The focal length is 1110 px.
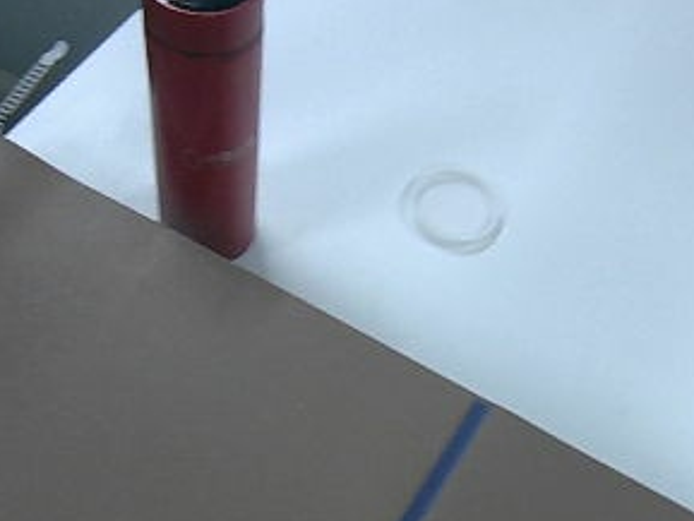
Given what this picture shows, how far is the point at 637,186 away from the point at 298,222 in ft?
0.83

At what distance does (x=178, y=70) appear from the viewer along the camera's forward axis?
598mm

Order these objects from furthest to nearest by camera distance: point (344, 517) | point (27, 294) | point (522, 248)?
point (522, 248), point (27, 294), point (344, 517)

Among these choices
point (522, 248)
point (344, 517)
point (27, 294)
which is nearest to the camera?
point (344, 517)

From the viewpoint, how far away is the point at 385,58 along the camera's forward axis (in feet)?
2.82

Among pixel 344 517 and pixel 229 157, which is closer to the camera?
pixel 344 517

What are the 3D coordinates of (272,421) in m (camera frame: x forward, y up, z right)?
(0.604, -0.087, -0.040)

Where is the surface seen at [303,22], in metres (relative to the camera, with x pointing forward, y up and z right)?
(0.869, 0.176, -0.031)

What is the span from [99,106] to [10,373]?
0.821 ft

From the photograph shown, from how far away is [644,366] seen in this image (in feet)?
2.40

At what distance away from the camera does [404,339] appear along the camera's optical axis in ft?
2.36

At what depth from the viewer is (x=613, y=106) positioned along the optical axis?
33.86 inches

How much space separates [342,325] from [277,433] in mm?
82

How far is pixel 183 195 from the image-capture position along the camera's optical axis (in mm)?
673

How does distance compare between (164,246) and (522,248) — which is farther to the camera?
(522,248)

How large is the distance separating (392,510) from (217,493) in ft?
0.30

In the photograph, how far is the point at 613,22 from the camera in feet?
2.99

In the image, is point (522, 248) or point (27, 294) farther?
point (522, 248)

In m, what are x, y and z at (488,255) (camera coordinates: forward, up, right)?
(0.768, 0.004, 0.098)

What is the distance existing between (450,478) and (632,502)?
104mm

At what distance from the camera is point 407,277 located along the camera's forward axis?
0.75 m

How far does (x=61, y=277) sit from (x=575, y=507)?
12.24 inches

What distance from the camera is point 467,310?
2.429 ft
